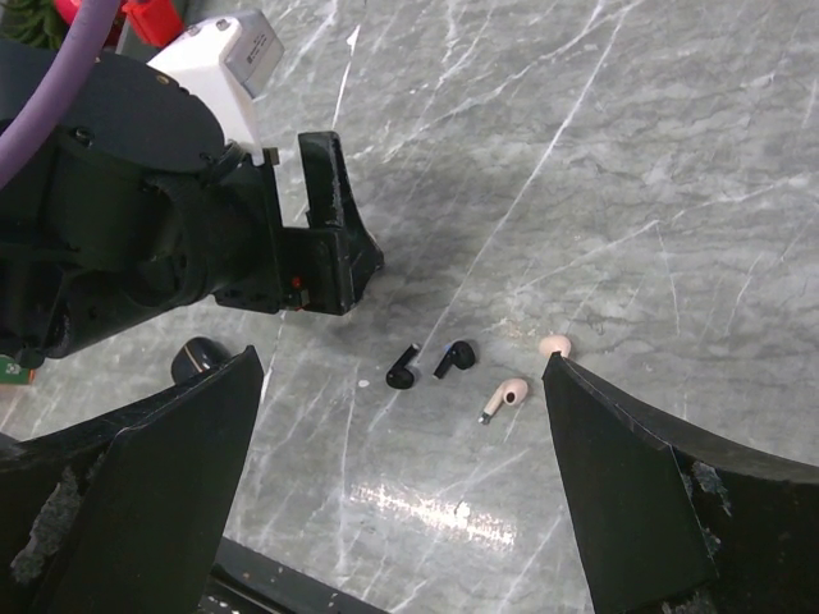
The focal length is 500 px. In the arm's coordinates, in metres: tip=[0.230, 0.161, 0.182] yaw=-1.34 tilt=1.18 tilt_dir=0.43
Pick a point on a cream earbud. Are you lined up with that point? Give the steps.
Cream earbud: at (513, 390)
Where the gripper would land if it went straight down: (539, 401)
Error right in the image ≈ -0.013 m
Error up in the image ≈ 0.006 m
Image right, in the arm's axes = (cos(yaw), sin(yaw)) = (cos(-1.34), sin(-1.34)) = (0.229, -0.973)
Image up, in the arm's axes = (-sin(yaw), cos(yaw)) = (0.973, 0.229)
Move = error right · image right + error up · image up = -0.013 · (0.229, -0.973) + 0.006 · (0.973, 0.229) = (0.003, 0.014) m
Target = tip + move = (0.230, 0.161) + (0.003, 0.014) = (0.233, 0.175) m
Distance to move = √(0.003² + 0.014²) = 0.014 m
Lined up (within 0.02 m)? 0.014 < 0.02, so yes
